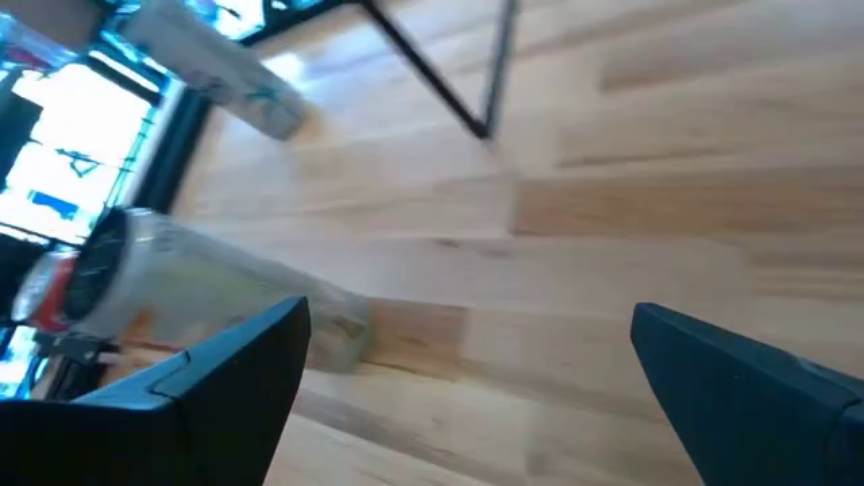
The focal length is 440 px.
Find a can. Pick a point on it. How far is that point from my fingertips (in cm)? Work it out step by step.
Where the fingertips would meet: at (482, 317), depth ~ 10.9 cm
Can: at (166, 285), depth ~ 18.4 cm
Forward = object depth - fingertip depth = 18.4 - 10.9 = 7.5 cm
Right of the fingertips ~ -12.6 cm
Down from the fingertips ~ 0.0 cm
Straight-line distance = sqrt(forward**2 + right**2 + down**2) = sqrt(7.5**2 + (-12.6)**2 + 0.0**2) = 14.7 cm
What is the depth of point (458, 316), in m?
0.26
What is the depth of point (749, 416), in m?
0.07
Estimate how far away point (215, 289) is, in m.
0.20
